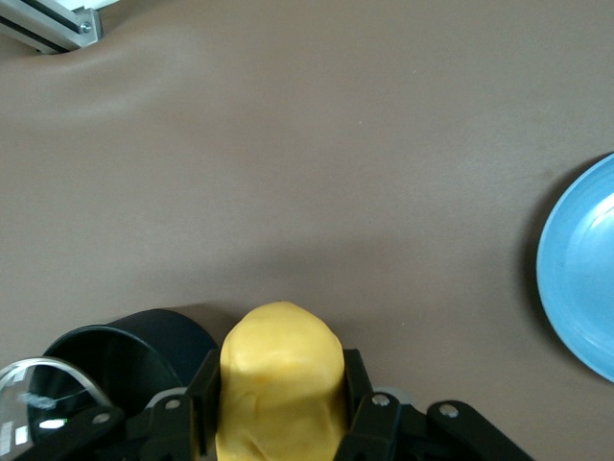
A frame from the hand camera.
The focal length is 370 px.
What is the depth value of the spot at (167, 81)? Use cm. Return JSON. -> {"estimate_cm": 38.7}
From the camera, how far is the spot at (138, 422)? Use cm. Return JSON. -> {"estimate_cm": 11.2}
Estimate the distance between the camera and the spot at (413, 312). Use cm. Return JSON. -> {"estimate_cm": 33.6}
